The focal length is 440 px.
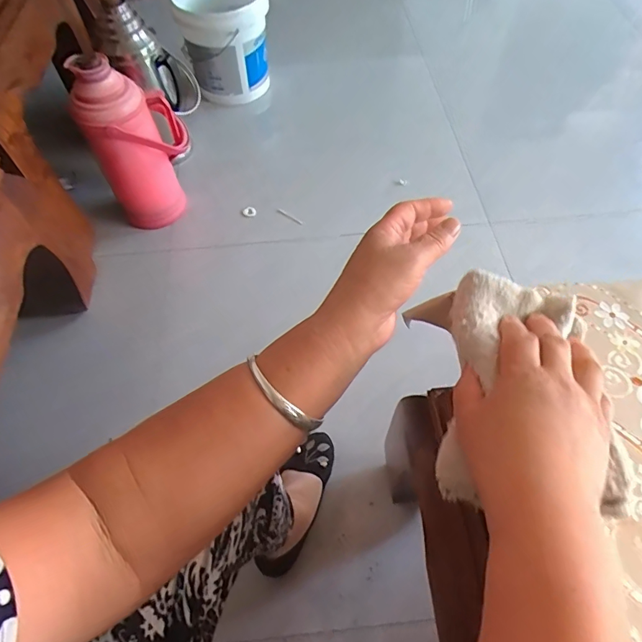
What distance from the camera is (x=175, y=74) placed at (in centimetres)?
104.4

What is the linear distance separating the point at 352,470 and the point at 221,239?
0.623 metres

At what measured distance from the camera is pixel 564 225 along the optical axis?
1.200 m

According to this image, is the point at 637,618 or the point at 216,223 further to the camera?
the point at 216,223

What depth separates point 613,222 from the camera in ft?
3.818

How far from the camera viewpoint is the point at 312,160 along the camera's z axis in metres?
1.602

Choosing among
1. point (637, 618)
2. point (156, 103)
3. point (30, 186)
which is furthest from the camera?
point (156, 103)

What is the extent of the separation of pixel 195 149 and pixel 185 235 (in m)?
0.344

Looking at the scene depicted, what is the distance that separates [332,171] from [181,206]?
753 millimetres

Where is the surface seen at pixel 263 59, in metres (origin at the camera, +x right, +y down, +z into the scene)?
(-0.170, -0.773, 1.306)

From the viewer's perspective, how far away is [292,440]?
0.293m

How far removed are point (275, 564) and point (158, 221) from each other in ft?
2.644

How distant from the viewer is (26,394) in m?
0.849

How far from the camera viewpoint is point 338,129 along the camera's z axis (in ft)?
5.162

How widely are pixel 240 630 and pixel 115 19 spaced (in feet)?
3.835

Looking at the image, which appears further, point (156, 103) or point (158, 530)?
point (156, 103)

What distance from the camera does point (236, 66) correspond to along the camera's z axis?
1238 mm

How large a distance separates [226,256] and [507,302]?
0.845 meters

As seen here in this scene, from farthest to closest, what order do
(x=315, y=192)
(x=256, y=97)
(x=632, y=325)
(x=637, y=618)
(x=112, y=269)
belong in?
1. (x=315, y=192)
2. (x=256, y=97)
3. (x=112, y=269)
4. (x=632, y=325)
5. (x=637, y=618)

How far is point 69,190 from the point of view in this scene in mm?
1155

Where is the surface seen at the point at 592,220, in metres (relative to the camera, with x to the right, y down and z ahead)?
(0.723, -0.269, 1.177)

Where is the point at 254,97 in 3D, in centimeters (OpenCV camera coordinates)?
(-20.0, -66.9, 131.9)

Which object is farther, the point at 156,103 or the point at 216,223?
the point at 216,223
